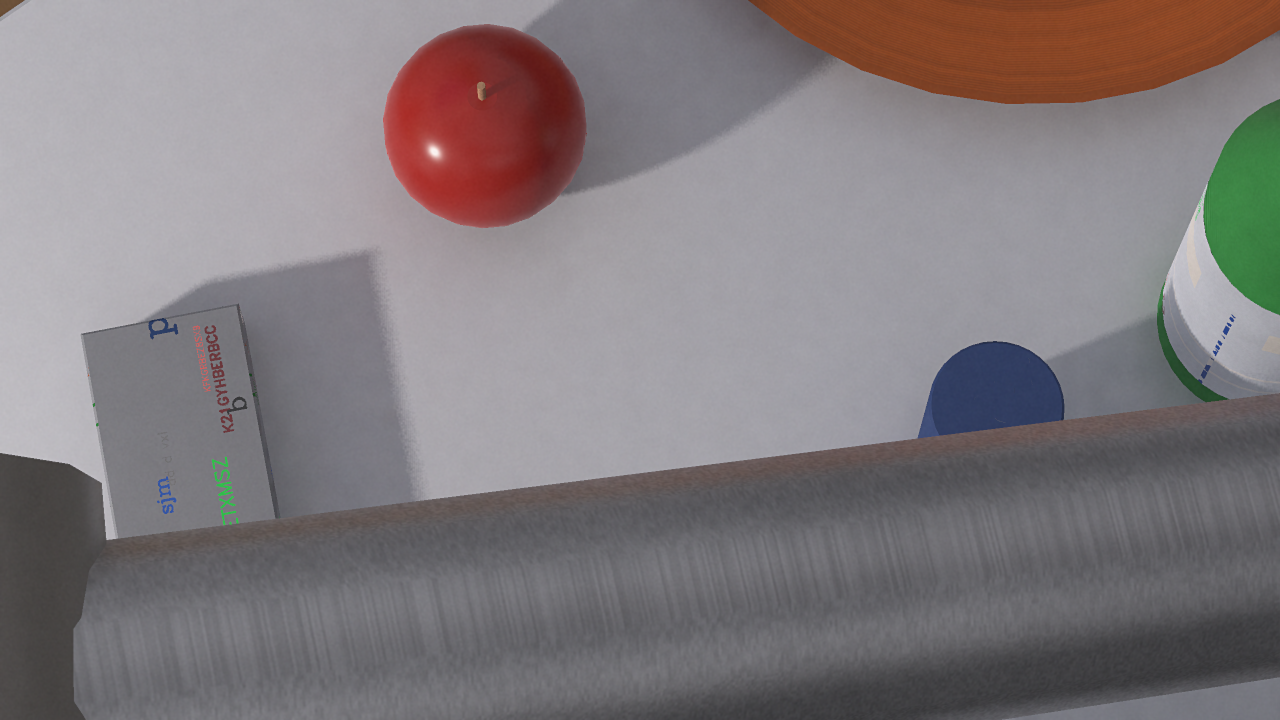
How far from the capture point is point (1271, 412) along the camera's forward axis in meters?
1.04

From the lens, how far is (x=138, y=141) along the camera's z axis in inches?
53.59

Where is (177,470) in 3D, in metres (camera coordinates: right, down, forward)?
(-0.141, 0.034, 1.309)

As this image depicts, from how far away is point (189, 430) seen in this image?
1313mm

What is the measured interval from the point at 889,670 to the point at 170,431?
38.5 cm

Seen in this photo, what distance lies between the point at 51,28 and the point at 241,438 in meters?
0.16

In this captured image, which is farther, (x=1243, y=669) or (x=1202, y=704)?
(x=1202, y=704)

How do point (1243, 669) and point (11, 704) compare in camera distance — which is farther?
point (1243, 669)

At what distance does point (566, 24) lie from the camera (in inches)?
54.01

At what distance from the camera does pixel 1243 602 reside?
1.02 m

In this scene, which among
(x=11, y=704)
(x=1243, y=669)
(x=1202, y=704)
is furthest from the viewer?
(x=1202, y=704)

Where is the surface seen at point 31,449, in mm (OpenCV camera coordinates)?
(-189, 28, 1335)

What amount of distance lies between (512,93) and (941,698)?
0.36m

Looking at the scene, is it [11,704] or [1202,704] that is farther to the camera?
[1202,704]

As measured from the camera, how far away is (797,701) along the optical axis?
0.98 metres

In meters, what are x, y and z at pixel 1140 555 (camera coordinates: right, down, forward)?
(0.117, 0.046, 1.007)

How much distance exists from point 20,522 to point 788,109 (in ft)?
1.63

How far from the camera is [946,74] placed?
1346 mm

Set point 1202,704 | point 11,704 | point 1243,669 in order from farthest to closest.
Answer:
point 1202,704
point 1243,669
point 11,704

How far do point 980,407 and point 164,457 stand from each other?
0.816 feet

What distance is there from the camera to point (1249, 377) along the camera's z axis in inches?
51.06

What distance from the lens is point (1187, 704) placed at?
1315mm

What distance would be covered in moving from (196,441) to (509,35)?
157 mm
